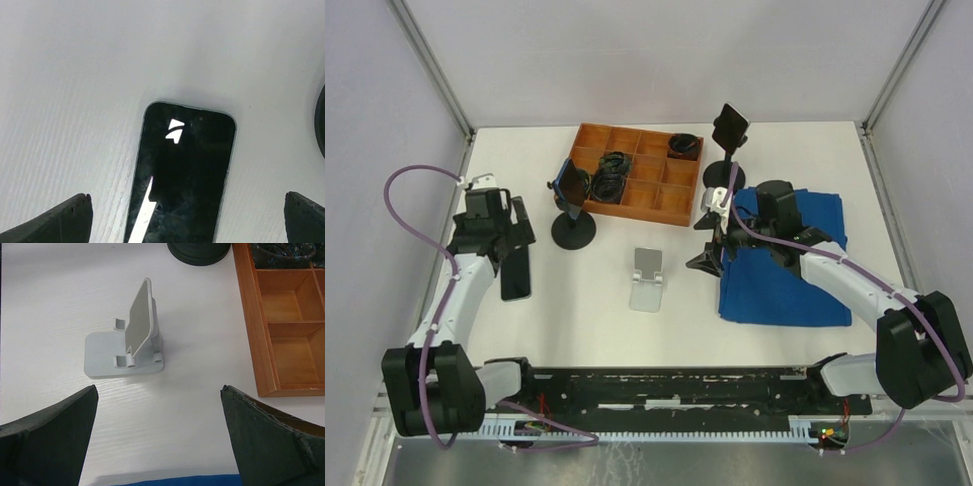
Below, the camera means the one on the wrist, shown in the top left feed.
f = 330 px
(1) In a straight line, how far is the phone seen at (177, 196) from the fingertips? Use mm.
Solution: approximately 107 millimetres
